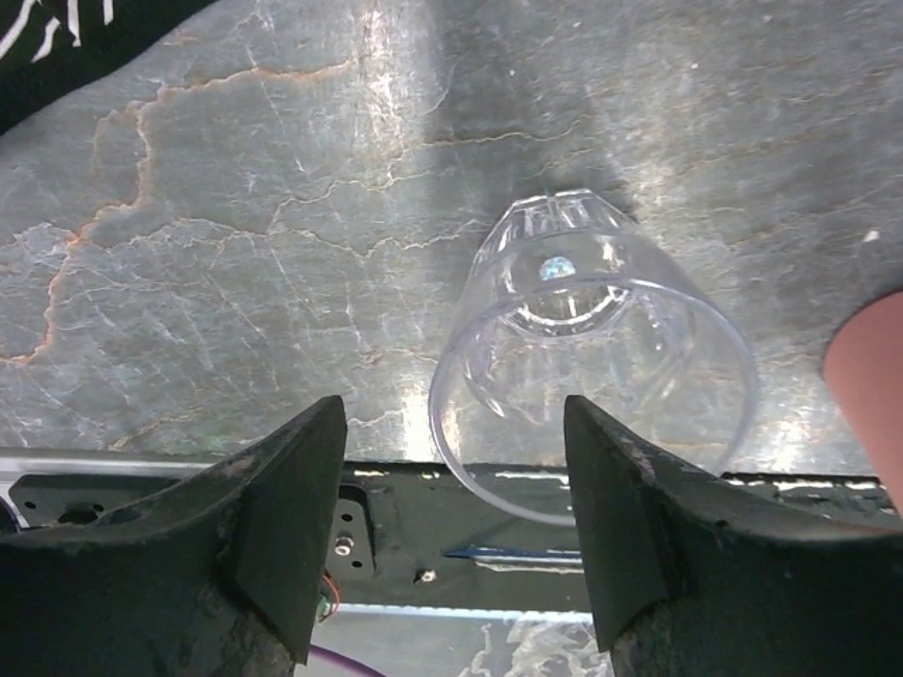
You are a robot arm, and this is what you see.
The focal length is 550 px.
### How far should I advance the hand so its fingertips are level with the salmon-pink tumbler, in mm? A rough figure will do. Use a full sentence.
Projected onto the approach axis, the distance from the fingertips to the salmon-pink tumbler comes to 41 mm.

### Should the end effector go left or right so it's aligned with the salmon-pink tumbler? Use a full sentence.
Compared with the jaws, the salmon-pink tumbler is off to the right.

